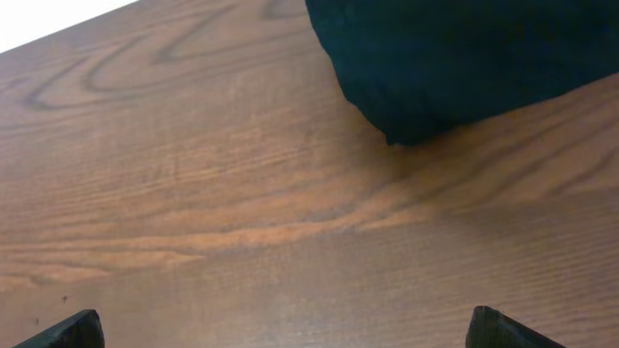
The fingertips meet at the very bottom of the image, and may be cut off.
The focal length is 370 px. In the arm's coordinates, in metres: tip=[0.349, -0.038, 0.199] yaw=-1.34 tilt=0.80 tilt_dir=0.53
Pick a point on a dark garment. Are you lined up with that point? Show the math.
Dark garment: pixel (447, 62)
Where the gripper would land if lowered vertically: (363, 333)
Offset right in the picture ~ 0.083 m
Offset up in the picture ~ 0.203 m
Picture right, in the arm's axes = (cos(yaw), sin(yaw)) = (cos(-1.34), sin(-1.34)) = (0.229, -0.973)
Picture up, in the arm's axes = (-sin(yaw), cos(yaw)) = (0.973, 0.229)
Move = offset right * picture right + offset up * picture up = 0.083 * (0.229, -0.973) + 0.203 * (0.973, 0.229) = (0.217, -0.034) m
Target = tip + move = (0.349, -0.038) + (0.217, -0.034) = (0.566, -0.072) m
Length of the move = sqrt(0.217**2 + (-0.034)**2) = 0.220 m
Lined up (within 0.02 m)? 0.220 >= 0.02, so no
